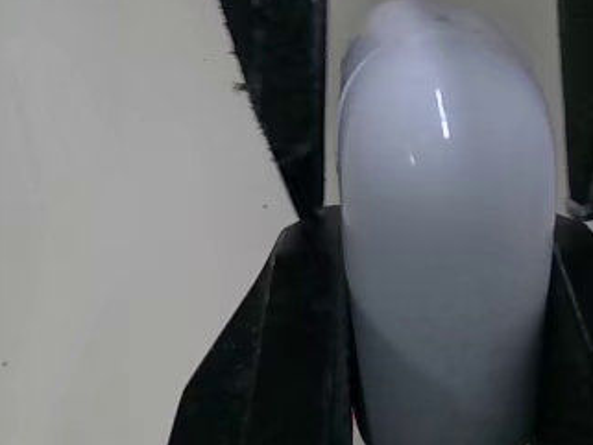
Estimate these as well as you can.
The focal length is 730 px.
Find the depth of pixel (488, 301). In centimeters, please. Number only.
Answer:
6.6
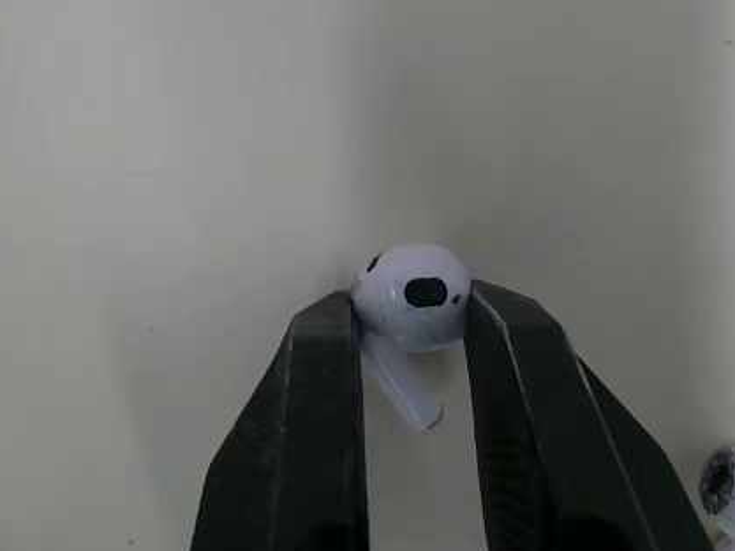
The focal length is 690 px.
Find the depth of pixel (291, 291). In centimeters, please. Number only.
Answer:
10.5
